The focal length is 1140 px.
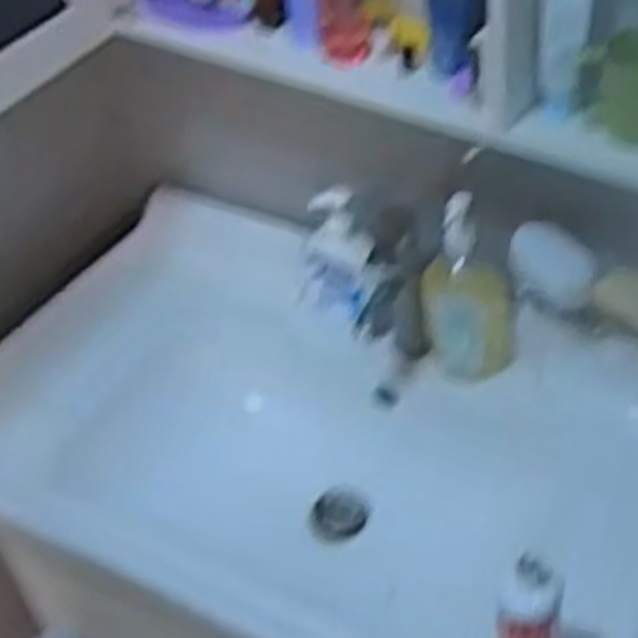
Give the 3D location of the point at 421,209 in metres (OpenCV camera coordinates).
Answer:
(0.117, -0.124, 1.294)

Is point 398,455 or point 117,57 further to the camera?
point 117,57

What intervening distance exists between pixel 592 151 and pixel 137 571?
761 millimetres

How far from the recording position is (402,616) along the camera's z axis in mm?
1363

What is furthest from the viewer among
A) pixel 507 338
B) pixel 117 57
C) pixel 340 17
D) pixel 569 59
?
pixel 117 57

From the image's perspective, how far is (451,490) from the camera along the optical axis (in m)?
1.36

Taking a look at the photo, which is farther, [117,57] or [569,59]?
[117,57]

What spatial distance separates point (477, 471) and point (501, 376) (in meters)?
0.12

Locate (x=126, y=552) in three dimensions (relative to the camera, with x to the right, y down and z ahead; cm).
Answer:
(-23.3, 28.7, 141.6)

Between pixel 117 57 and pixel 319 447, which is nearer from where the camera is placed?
pixel 319 447

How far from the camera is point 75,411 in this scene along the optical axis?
1.40 meters

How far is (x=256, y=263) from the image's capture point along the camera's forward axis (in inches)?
56.41

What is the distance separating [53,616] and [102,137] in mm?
639

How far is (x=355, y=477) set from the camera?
54.59 inches

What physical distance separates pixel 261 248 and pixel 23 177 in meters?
0.37

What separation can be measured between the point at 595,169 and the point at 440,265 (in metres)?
0.26

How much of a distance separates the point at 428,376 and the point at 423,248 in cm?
16.9

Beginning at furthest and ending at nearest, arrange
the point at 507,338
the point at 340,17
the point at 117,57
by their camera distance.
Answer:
1. the point at 117,57
2. the point at 507,338
3. the point at 340,17

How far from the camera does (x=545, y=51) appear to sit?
100.4cm

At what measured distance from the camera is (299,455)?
1.40m

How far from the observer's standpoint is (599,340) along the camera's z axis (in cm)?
124.4

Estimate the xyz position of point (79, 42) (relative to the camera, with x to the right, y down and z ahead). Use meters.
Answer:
(-0.250, -0.292, 1.256)

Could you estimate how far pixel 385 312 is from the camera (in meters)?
1.32
